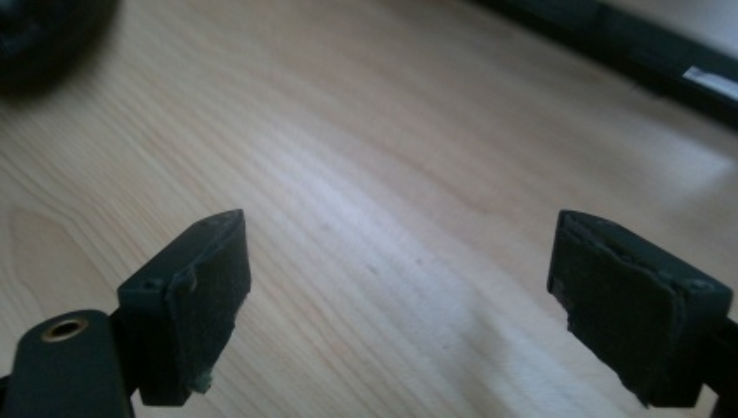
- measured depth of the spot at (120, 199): 16.0 cm.
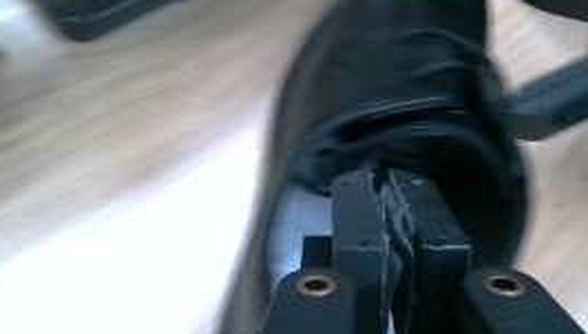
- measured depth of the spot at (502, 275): 7.4 cm.
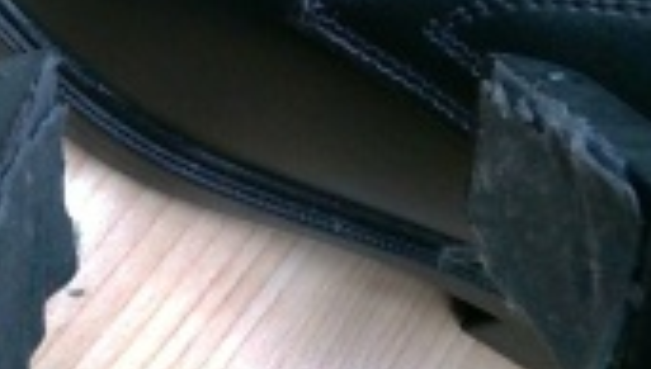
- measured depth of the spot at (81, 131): 15.9 cm.
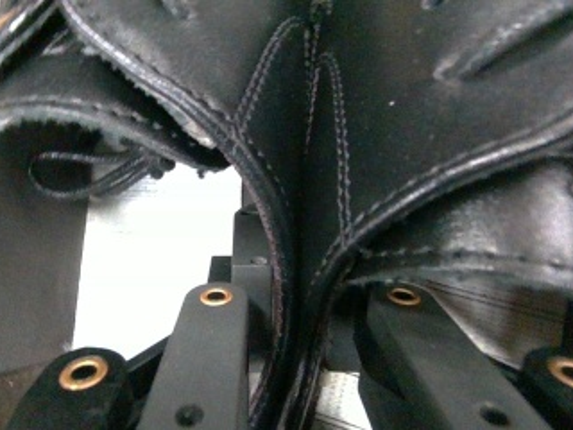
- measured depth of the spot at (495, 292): 12.8 cm.
